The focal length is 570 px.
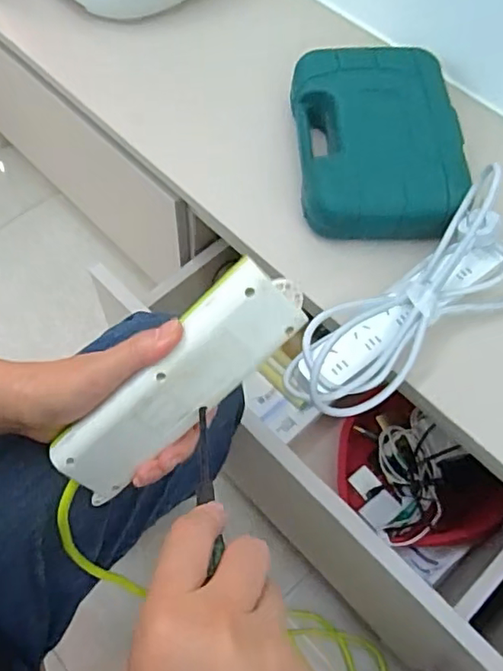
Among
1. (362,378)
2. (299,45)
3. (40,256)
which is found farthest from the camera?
(40,256)

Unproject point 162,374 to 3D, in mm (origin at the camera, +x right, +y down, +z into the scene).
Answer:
(-53, 23, 331)

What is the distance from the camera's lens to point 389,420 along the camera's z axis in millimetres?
777

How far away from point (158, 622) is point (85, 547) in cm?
23.8

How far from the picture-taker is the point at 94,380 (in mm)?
332

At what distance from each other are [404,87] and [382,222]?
16.8 centimetres

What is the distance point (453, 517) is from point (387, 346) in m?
0.303

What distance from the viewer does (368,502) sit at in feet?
2.367

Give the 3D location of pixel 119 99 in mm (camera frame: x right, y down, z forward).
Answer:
(-194, -341, 836)

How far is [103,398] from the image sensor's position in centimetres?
33.6

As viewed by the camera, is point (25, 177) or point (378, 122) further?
point (25, 177)

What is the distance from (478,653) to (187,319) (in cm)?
39.2

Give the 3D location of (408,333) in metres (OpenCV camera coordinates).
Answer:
(0.143, -0.001, 0.539)

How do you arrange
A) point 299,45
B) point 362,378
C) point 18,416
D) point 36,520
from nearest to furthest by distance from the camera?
point 18,416
point 36,520
point 362,378
point 299,45

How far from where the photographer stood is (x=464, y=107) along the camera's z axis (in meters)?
0.748

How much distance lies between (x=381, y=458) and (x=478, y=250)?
0.967ft

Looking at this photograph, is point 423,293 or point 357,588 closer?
point 423,293

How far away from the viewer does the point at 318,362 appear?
493 millimetres

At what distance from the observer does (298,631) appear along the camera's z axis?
0.761 metres

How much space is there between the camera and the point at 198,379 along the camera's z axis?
340 millimetres

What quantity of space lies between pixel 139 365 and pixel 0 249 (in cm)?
87.5

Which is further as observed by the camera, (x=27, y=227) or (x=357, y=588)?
(x=27, y=227)

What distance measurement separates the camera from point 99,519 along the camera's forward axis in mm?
404
